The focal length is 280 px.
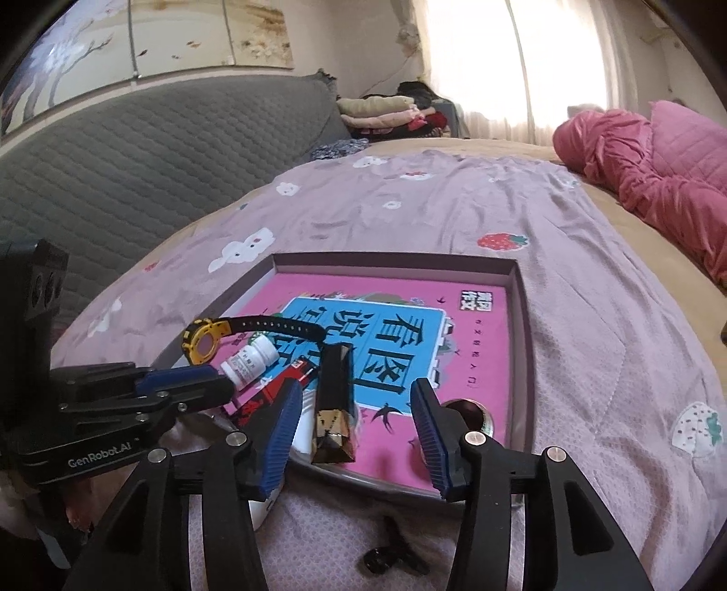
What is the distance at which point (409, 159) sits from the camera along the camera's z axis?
2.633 feet

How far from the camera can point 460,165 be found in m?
0.66

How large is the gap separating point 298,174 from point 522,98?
2339 millimetres

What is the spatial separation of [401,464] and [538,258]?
11.23 inches

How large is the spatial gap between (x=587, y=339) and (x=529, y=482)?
0.655ft

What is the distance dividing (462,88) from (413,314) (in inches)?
109.74

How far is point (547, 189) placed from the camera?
1.559 ft

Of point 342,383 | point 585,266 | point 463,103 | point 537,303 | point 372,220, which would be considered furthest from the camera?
point 463,103

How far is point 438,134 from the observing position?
1596 millimetres

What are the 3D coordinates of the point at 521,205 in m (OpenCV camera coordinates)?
(0.297, -0.193, 0.421)

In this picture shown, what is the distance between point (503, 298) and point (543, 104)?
2736 mm

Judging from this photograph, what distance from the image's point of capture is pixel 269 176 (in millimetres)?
1068

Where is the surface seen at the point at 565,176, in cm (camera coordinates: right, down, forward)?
(53.4, -34.9, 51.6)

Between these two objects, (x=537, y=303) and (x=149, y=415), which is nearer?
(x=149, y=415)

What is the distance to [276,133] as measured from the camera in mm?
1072

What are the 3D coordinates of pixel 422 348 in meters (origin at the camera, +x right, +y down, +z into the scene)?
(0.051, 0.029, 0.219)

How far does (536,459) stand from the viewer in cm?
6.7

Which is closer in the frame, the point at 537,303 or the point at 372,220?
the point at 537,303

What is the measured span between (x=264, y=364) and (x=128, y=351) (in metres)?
0.25

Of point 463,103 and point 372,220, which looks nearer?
point 372,220

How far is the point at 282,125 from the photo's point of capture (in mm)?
1104

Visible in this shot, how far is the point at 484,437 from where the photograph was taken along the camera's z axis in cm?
7.4

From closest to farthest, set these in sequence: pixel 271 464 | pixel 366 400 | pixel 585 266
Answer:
pixel 271 464 → pixel 366 400 → pixel 585 266
